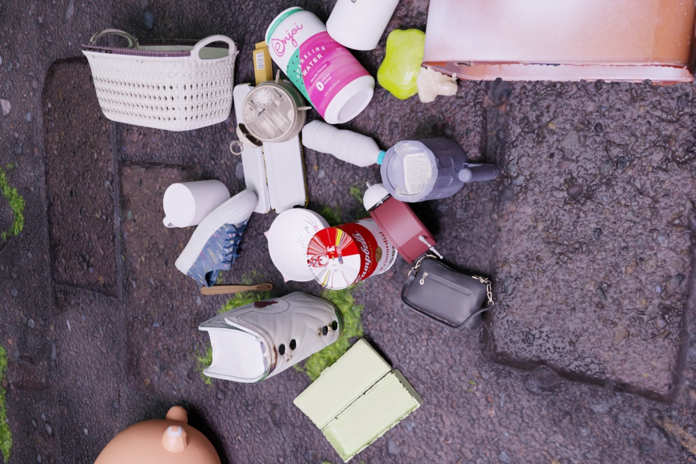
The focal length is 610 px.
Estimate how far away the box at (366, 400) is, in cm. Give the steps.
Opposite edges: (324, 435), (399, 370)
Physical size ≈ 15.7 cm
Size in pixels = √((399 − 324)² + (435 − 370)²) = 99 px
Distance = focal length × physical size / size in pixels = 610 × 15.7 / 99 = 96.7 cm
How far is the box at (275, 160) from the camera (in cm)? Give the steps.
Opposite edges: (248, 83), (264, 213)
Physical size ≈ 20.8 cm
Size in pixels = √((264 − 248)² + (213 − 83)²) = 131 px
Distance = focal length × physical size / size in pixels = 610 × 20.8 / 131 = 96.9 cm
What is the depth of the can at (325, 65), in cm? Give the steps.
Opposite edges: (274, 17), (360, 112)
Physical size ≈ 18.3 cm
Size in pixels = √((360 − 274)² + (112 − 17)²) = 128 px
Distance = focal length × physical size / size in pixels = 610 × 18.3 / 128 = 87.2 cm
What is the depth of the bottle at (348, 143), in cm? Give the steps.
Opposite edges: (301, 130), (383, 158)
Physical size ≈ 12.6 cm
Size in pixels = √((383 − 301)² + (158 − 130)²) = 87 px
Distance = focal length × physical size / size in pixels = 610 × 12.6 / 87 = 88.3 cm
